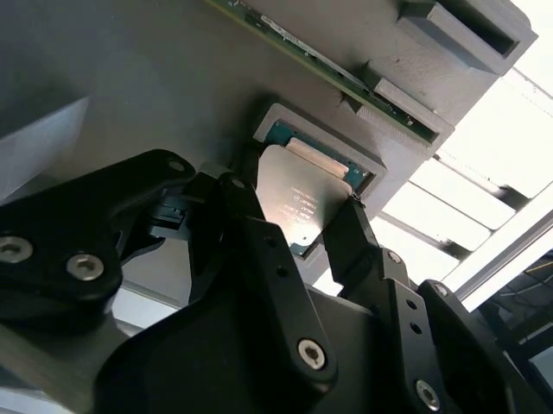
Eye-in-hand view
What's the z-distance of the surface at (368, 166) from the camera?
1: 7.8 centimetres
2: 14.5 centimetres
2
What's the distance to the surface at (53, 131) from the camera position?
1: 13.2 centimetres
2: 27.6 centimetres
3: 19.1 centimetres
1
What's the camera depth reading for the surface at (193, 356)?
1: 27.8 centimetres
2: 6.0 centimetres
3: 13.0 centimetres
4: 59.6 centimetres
2
